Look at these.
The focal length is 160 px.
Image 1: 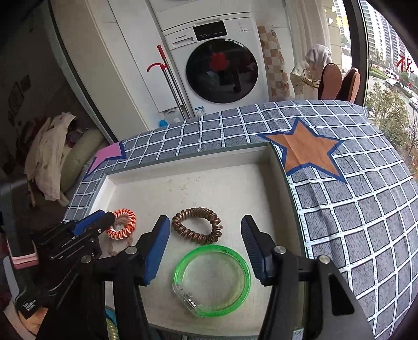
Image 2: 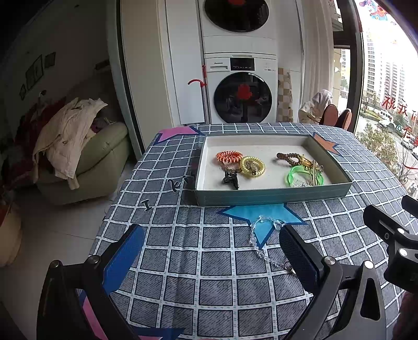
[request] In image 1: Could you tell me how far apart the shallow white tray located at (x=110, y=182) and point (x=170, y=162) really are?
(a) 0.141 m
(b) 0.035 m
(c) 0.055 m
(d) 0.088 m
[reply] (a) 0.141 m
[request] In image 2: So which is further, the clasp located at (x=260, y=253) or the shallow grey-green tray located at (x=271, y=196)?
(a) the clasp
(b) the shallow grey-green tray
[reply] (b) the shallow grey-green tray
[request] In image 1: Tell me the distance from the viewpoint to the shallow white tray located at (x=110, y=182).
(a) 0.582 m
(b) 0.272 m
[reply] (b) 0.272 m
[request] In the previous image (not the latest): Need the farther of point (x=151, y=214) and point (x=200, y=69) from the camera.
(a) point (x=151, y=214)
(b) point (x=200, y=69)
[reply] (b) point (x=200, y=69)
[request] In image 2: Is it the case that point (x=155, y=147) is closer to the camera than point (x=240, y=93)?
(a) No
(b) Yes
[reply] (b) Yes
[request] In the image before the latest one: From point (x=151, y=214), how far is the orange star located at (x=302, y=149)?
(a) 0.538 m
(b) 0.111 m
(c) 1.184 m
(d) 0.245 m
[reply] (d) 0.245 m
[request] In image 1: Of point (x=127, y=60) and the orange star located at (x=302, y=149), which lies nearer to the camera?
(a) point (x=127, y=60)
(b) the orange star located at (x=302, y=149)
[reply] (b) the orange star located at (x=302, y=149)
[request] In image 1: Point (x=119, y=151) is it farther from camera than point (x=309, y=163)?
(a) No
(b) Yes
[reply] (b) Yes
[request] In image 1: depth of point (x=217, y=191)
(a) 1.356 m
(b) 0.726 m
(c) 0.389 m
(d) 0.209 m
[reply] (d) 0.209 m
